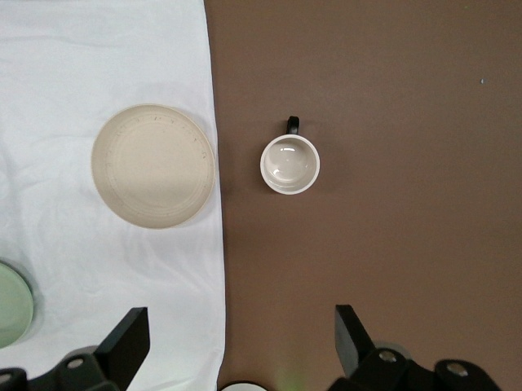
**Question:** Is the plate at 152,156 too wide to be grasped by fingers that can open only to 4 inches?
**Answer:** yes

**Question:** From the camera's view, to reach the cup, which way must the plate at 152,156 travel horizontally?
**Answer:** right

